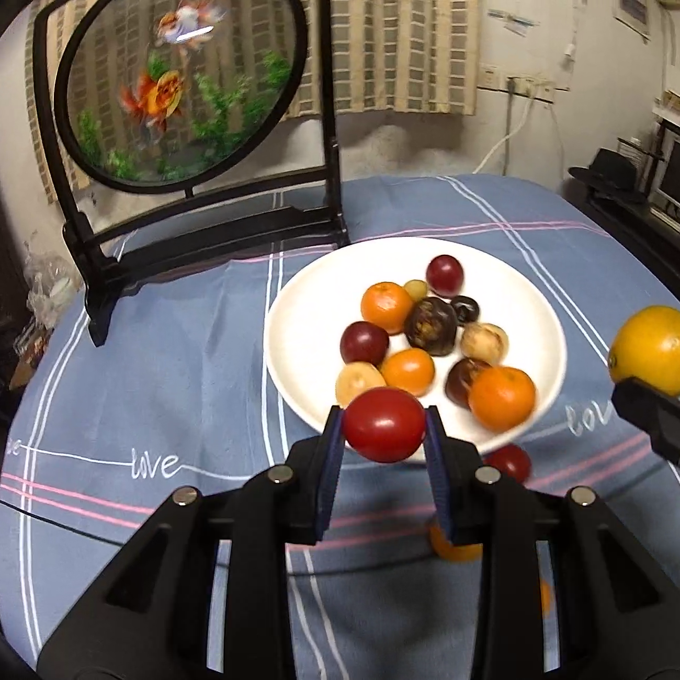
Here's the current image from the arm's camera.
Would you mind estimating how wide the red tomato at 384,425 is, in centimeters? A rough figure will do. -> Roughly 3 cm.
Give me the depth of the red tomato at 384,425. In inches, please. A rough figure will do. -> Looks like 4 in.
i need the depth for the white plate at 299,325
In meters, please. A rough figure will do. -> It's about 0.28 m away.
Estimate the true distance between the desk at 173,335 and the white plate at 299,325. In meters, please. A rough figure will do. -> About 0.14 m, straight-line.
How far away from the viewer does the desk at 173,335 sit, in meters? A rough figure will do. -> It's roughly 0.28 m from the lens.
